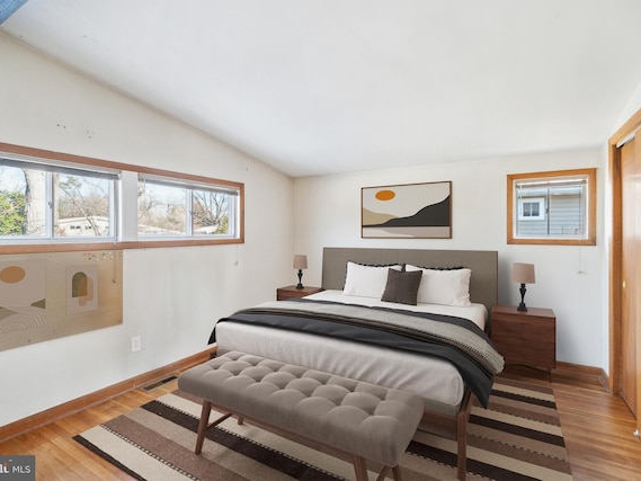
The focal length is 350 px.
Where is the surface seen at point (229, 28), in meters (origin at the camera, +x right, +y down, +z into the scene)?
(-0.55, -1.29, 2.09)

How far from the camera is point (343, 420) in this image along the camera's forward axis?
5.20 ft

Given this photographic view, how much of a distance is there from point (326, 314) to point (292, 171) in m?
2.62

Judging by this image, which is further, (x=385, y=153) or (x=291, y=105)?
(x=385, y=153)

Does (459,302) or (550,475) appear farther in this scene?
(459,302)

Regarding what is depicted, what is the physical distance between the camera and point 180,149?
139 inches

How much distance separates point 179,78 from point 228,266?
2.08m

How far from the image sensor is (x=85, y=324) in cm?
277

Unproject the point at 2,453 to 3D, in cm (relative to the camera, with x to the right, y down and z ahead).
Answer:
(-200, 134, 216)

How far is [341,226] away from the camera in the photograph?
15.6 feet

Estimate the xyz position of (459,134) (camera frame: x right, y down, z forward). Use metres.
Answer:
(1.31, -1.00, 3.27)

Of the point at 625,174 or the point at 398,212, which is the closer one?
the point at 625,174

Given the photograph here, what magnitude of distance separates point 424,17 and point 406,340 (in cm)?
189

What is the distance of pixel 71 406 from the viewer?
266 centimetres

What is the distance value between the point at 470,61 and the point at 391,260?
2.49m

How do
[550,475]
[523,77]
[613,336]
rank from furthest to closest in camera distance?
1. [613,336]
2. [523,77]
3. [550,475]

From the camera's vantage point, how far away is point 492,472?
6.41ft

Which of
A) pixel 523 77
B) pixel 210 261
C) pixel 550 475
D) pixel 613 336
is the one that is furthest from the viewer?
pixel 210 261

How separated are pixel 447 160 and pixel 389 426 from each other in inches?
126

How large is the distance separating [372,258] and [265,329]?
6.75 ft

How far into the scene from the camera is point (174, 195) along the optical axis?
3.57 m

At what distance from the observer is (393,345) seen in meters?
2.19

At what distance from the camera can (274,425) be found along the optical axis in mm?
1790
